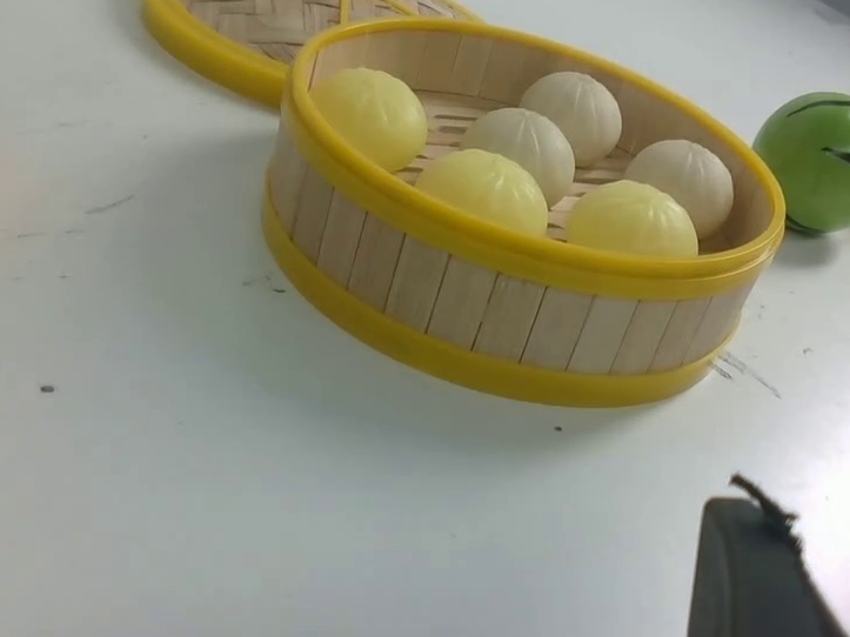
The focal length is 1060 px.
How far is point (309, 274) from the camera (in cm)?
41.6
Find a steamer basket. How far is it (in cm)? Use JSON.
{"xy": [535, 317], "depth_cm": 38.7}
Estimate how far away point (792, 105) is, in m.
0.576
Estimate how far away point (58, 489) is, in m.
0.309
